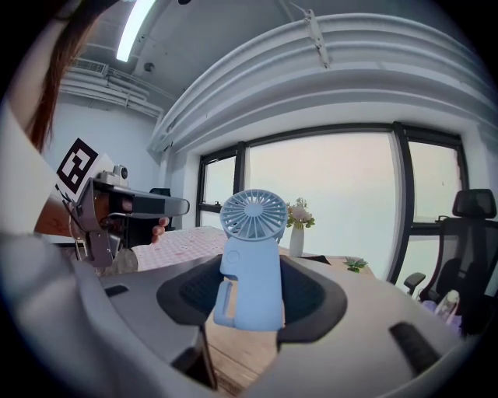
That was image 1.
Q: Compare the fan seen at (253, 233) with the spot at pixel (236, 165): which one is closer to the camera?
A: fan seen at (253, 233)
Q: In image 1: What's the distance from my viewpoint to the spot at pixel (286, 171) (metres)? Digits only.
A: 1.193
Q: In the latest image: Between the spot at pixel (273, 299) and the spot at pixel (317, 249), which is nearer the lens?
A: spot at pixel (273, 299)
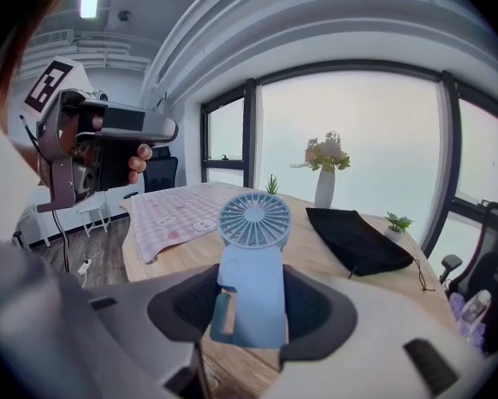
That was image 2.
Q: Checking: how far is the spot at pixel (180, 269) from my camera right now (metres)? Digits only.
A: 0.232
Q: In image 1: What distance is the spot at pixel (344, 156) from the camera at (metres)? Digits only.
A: 0.865
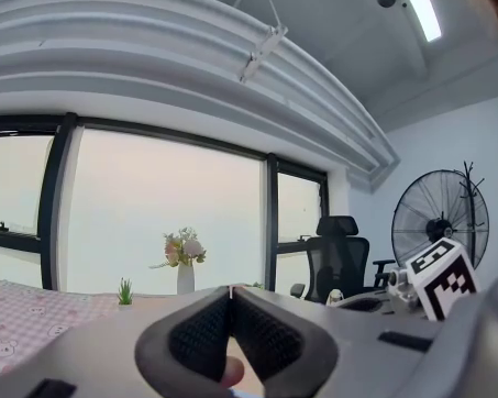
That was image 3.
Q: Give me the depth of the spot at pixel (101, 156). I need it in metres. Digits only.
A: 0.887
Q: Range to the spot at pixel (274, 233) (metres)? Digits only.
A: 1.483
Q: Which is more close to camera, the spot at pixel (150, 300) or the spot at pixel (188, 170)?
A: spot at pixel (150, 300)
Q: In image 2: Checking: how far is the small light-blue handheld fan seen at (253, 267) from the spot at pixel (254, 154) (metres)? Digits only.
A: 1.324
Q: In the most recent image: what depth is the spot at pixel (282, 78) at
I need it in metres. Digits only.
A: 0.947
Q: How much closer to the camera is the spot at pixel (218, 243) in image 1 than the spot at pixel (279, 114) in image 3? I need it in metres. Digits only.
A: 0.547
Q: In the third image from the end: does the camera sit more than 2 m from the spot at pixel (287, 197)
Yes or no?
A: No.
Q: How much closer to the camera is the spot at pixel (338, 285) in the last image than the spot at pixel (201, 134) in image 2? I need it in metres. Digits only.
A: 0.588
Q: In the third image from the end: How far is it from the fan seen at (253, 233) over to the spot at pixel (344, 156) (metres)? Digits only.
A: 1.205
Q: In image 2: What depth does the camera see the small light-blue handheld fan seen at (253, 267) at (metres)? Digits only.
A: 0.085
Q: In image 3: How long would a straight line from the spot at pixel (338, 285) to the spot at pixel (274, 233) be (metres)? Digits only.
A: 0.694
